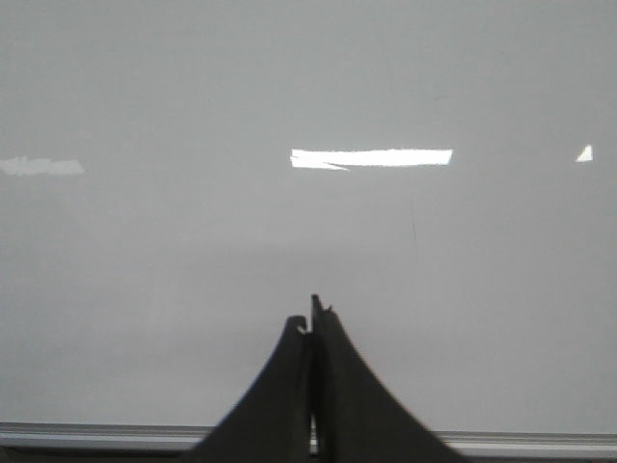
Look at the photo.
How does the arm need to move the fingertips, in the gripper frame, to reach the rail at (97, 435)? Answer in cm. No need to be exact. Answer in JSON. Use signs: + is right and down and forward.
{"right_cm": -16, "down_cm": 21, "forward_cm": 18}
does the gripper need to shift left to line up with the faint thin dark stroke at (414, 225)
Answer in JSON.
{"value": false}
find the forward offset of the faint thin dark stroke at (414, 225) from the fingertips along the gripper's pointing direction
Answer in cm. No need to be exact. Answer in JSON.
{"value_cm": 23}
